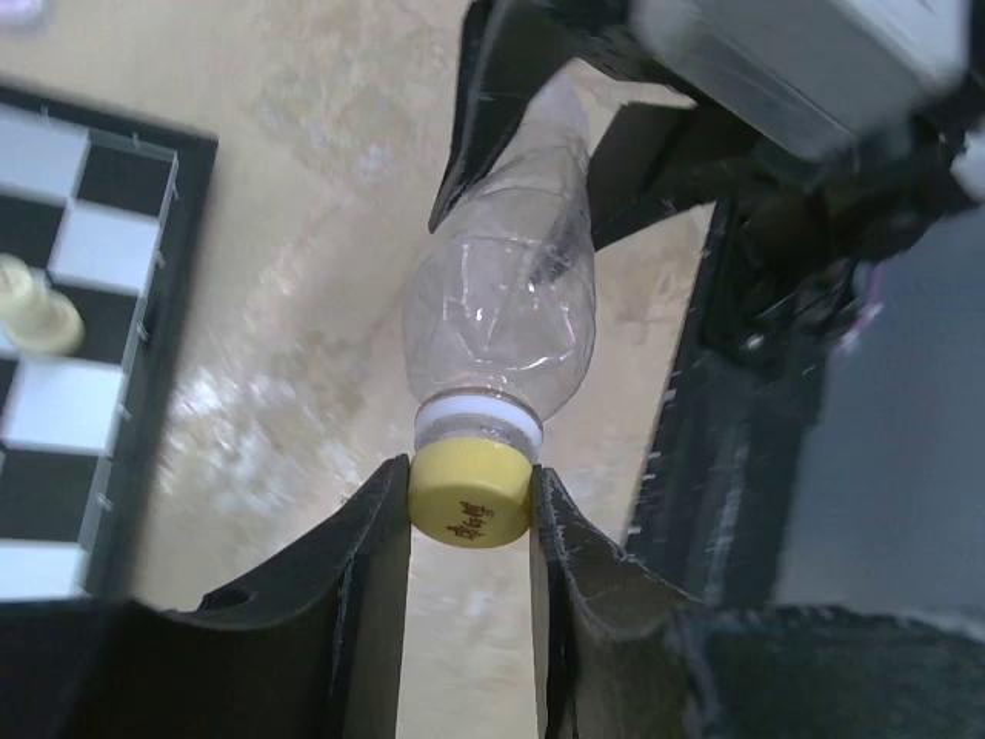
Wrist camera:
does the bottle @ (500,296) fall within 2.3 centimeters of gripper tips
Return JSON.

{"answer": false}

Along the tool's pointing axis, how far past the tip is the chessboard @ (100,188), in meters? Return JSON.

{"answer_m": 0.160}

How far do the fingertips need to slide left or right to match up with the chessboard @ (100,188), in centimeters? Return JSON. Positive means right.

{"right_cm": -17.1}

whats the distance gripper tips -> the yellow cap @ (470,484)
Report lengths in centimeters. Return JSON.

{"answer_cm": 2.1}

